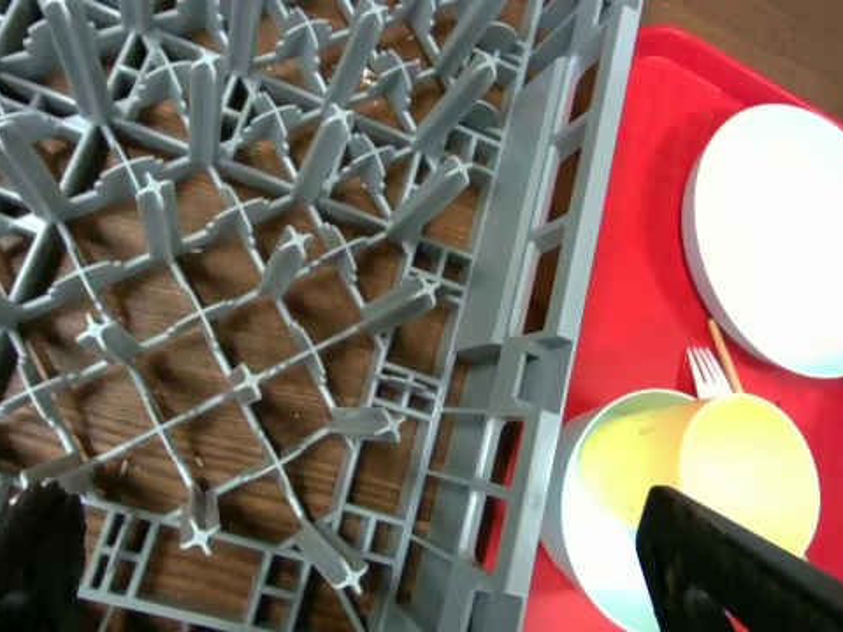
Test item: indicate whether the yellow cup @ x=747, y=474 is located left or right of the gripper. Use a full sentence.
Relative to the end effector, the yellow cup @ x=747, y=474 falls on the right.
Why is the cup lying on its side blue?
It isn't blue; it's yellow.
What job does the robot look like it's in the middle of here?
It seems to be moving dishes between a red tray and a grey dish rack.
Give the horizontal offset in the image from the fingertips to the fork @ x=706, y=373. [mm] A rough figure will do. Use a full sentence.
The lateral shift required before the jaws line up with the fork @ x=706, y=373 is 213 mm right.
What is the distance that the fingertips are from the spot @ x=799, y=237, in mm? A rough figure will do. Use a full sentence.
The distance separating the spot @ x=799, y=237 from the fingertips is 429 mm.
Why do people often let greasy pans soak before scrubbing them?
Soaking in warm, soapy water loosens stuck food and grease so it comes off more easily.
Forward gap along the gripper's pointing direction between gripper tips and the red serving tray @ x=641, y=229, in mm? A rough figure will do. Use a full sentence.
The along-axis distance from the fingertips to the red serving tray @ x=641, y=229 works out to 277 mm.
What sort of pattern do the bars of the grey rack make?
They cross diagonally to form an open lattice, with upright pegs where they meet.
